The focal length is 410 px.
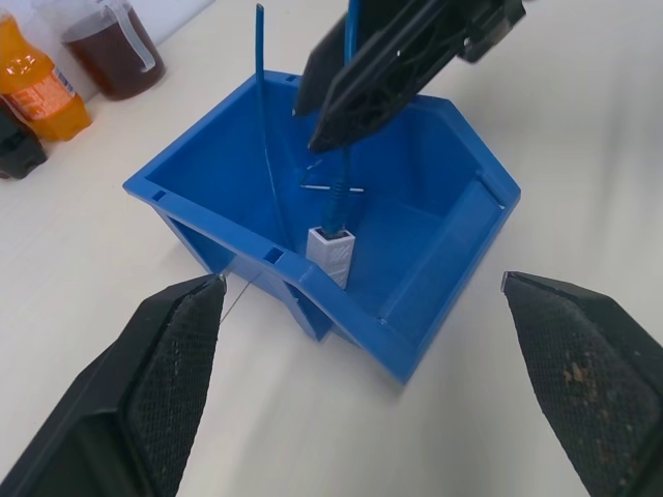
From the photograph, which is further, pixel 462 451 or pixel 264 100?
pixel 264 100

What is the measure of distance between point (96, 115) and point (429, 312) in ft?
1.59

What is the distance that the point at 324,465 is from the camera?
0.18m

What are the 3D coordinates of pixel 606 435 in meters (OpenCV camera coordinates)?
(0.045, 0.030, 0.065)

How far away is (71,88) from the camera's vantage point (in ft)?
1.43

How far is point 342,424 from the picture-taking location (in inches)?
7.72

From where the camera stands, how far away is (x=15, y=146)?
0.41 meters

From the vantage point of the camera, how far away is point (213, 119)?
0.24 meters

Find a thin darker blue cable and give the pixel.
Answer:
[260, 60]

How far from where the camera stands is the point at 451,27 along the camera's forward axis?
0.443 feet

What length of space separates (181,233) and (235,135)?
2.72 inches

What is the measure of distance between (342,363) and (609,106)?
0.26 meters

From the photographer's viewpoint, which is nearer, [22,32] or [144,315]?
[144,315]

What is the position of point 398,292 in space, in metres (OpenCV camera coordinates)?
(0.028, 0.018, 0.170)

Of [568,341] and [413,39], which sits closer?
[568,341]

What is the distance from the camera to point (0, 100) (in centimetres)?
39.5

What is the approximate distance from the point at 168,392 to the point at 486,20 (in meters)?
0.15

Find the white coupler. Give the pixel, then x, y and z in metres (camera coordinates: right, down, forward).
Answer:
(332,254), at (0.000, 0.002, 0.210)

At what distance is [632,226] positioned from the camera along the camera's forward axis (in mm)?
229
